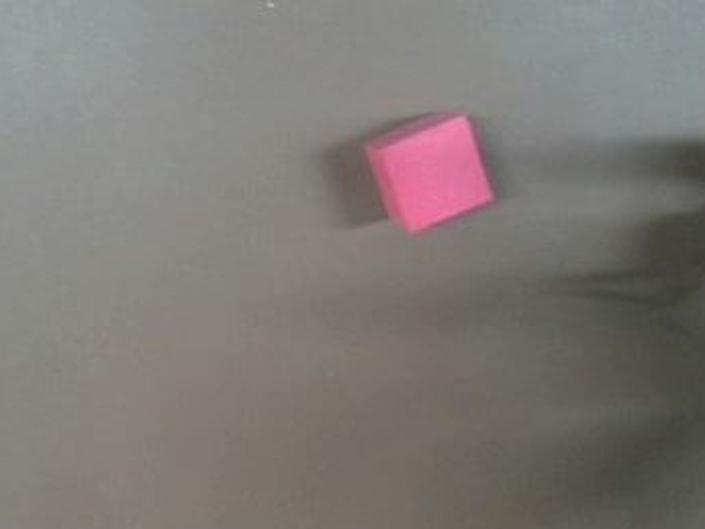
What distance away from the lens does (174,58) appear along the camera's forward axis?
53.8 cm

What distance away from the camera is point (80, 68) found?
1.739 feet

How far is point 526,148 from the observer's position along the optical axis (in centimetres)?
59.0

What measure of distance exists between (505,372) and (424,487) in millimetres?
114

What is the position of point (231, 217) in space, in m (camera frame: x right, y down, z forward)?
(-0.088, -0.033, 0.569)

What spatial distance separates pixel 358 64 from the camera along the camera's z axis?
0.559 meters

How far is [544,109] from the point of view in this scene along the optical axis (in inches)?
23.08

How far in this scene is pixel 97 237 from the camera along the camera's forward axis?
0.557 m

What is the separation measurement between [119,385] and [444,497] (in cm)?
27.6

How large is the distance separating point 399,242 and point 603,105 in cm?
17.5

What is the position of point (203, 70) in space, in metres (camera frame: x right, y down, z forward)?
(-0.103, -0.133, 0.544)

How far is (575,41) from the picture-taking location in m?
0.578

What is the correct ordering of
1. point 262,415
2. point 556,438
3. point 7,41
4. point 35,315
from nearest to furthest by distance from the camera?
point 7,41 → point 35,315 → point 262,415 → point 556,438

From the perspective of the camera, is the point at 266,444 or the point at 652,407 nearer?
the point at 266,444

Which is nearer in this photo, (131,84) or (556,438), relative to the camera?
(131,84)

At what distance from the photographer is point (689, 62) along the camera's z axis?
0.594 metres

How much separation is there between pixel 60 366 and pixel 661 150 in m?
0.473

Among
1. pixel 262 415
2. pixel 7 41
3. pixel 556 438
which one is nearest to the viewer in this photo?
pixel 7 41

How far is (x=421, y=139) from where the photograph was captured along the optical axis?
51.8 cm

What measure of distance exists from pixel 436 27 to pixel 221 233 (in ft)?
0.680

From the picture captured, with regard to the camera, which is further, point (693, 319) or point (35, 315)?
point (693, 319)

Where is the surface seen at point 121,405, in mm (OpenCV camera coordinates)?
(-177, 108, 587)

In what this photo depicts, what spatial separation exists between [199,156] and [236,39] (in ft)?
0.272
